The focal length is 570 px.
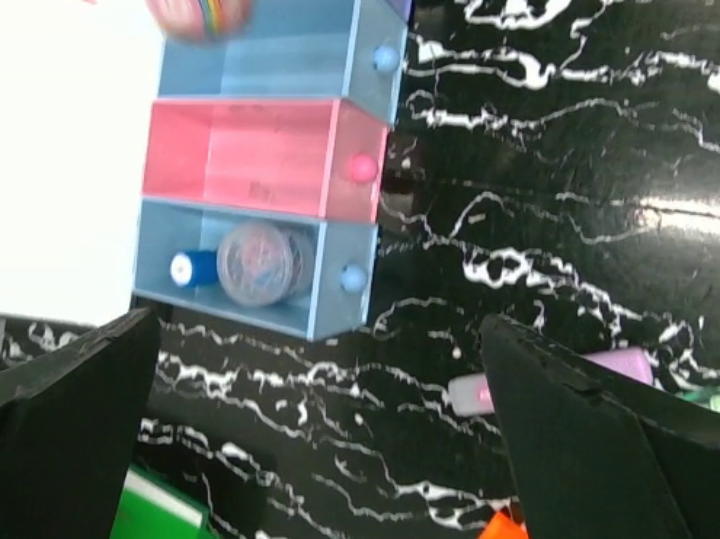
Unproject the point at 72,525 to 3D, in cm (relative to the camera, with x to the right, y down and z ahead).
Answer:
(-5.1, 4.5, 9.8)

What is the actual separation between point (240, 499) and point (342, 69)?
0.35m

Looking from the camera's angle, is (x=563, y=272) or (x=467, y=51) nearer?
(x=563, y=272)

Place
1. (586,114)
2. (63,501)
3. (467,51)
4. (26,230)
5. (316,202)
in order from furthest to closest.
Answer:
1. (26,230)
2. (316,202)
3. (467,51)
4. (586,114)
5. (63,501)

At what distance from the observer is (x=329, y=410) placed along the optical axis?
1.413ft

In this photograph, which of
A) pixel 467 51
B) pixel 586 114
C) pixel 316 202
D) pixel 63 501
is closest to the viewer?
pixel 63 501

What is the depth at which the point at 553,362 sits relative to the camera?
0.11 meters

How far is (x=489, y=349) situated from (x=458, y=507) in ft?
0.92

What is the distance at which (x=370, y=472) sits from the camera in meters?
0.42

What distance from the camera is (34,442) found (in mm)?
85

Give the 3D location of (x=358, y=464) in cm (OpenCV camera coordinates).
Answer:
(-0.1, 14.2, 41.9)

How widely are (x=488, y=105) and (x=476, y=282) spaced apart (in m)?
0.12

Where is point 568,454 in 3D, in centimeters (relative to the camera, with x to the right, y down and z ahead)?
(3.6, 3.2, 10.1)

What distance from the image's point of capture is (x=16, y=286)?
46.5 centimetres

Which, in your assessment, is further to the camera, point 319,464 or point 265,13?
point 319,464

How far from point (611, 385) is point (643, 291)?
27.3 cm

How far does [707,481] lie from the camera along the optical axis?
66 millimetres

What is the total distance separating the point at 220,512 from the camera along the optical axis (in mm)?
475

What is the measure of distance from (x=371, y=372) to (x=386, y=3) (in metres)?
0.26

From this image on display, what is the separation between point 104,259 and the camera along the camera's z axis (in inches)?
18.88

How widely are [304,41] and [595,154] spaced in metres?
0.23

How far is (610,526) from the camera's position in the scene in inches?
3.44

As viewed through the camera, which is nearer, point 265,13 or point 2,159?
point 265,13
